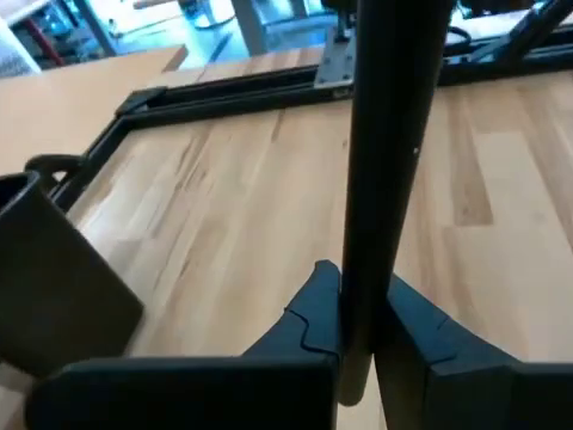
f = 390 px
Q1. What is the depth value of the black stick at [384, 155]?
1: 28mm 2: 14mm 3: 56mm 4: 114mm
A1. 3: 56mm

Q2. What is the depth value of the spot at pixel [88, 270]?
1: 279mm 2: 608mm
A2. 1: 279mm

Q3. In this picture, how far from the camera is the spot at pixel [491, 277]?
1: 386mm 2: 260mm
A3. 2: 260mm

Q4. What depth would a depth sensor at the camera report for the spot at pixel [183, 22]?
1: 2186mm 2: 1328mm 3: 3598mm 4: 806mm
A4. 3: 3598mm

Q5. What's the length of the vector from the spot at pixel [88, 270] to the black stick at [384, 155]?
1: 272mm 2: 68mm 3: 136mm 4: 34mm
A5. 1: 272mm

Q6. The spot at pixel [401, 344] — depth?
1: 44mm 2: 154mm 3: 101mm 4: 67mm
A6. 4: 67mm

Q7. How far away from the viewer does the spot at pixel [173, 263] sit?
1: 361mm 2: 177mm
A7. 1: 361mm

